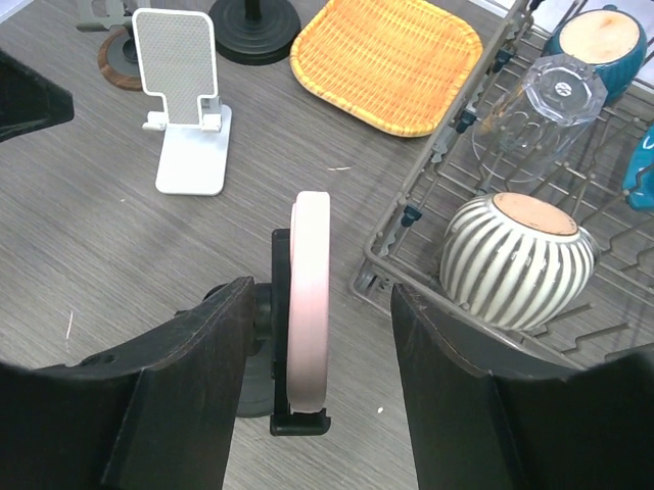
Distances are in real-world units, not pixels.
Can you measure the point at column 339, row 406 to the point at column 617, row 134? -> Best guess: 0.424 m.
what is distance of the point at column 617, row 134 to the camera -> That's 0.445 m.
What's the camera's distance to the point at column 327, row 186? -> The camera is 0.415 m from the point at column 327, row 186.
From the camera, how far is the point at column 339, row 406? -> Somewhere near 0.339 m.
